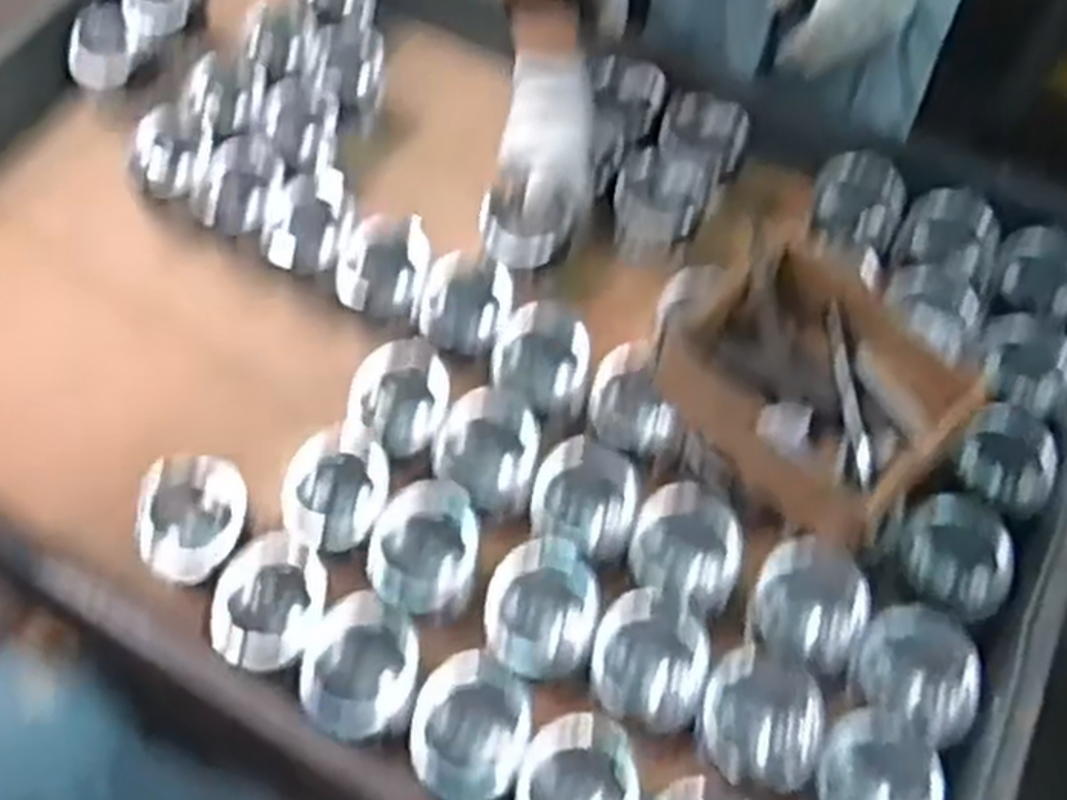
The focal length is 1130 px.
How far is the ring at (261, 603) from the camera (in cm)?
85.6
